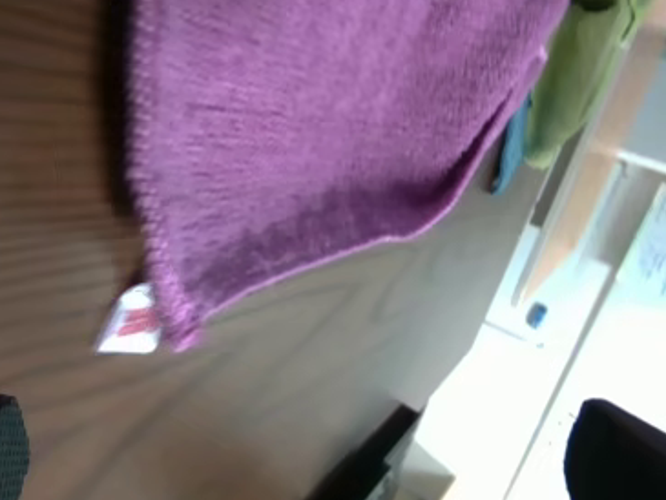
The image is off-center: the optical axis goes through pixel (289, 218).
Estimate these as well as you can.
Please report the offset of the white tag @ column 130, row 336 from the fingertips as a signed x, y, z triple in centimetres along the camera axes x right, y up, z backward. [-4.5, 0.0, -7.4]
